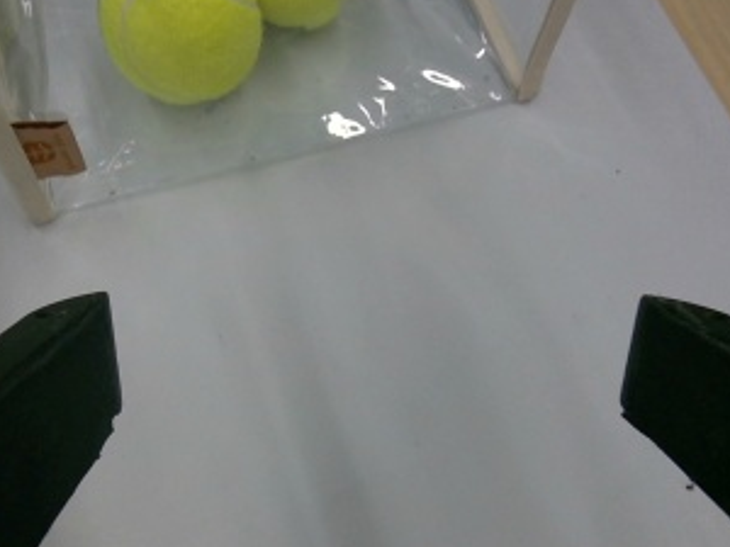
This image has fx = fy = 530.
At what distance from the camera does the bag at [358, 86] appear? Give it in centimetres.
27
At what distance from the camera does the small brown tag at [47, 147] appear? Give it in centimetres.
18
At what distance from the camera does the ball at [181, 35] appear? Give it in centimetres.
20
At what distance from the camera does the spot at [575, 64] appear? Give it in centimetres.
30
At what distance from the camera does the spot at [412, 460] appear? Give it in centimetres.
21
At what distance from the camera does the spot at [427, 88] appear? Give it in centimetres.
28
